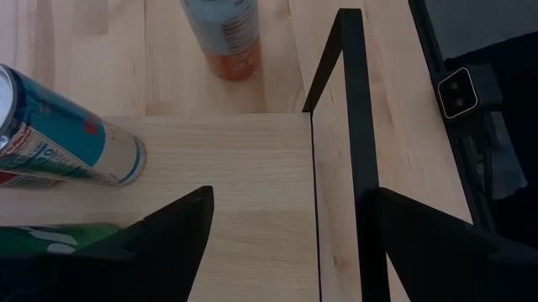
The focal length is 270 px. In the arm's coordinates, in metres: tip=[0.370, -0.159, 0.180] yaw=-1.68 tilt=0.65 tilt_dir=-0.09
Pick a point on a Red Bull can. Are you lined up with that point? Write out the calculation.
Red Bull can: pixel (60, 145)
Going straight down, the gripper lands at: (285, 222)
Gap right in the picture ≈ -0.134 m
Gap up in the picture ≈ 0.039 m
Picture right, in the arm's axes = (cos(yaw), sin(yaw)) = (cos(-1.68), sin(-1.68)) = (-0.109, -0.994)
Picture up, in the arm's axes = (-sin(yaw), cos(yaw)) = (0.994, -0.109)
Move = gap right × picture right + gap up × picture up = -0.134 × (-0.109, -0.994) + 0.039 × (0.994, -0.109) = (0.053, 0.129) m
Target = tip + move = (0.370, -0.159) + (0.053, 0.129) = (0.423, -0.030) m
Length of the move = √(0.053² + 0.129²) = 0.139 m
Lined up (within 0.02 m)? 0.139 ≥ 0.02, so no
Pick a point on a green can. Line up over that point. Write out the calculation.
Green can: pixel (56, 239)
Going straight down, the gripper lands at: (285, 222)
Gap right in the picture ≈ -0.136 m
Gap up in the picture ≈ -0.015 m
Picture right, in the arm's axes = (cos(yaw), sin(yaw)) = (cos(-1.68), sin(-1.68)) = (-0.109, -0.994)
Picture up, in the arm's axes = (-sin(yaw), cos(yaw)) = (0.994, -0.109)
Move = gap right × picture right + gap up × picture up = -0.136 × (-0.109, -0.994) + (-0.015) × (0.994, -0.109) = (0.000, 0.137) m
Target = tip + move = (0.370, -0.159) + (0.000, 0.137) = (0.370, -0.022) m
Length of the move = √(0.000² + 0.137²) = 0.137 m
Lined up before the move (within 0.02 m)? 0.137 ≥ 0.02, so no
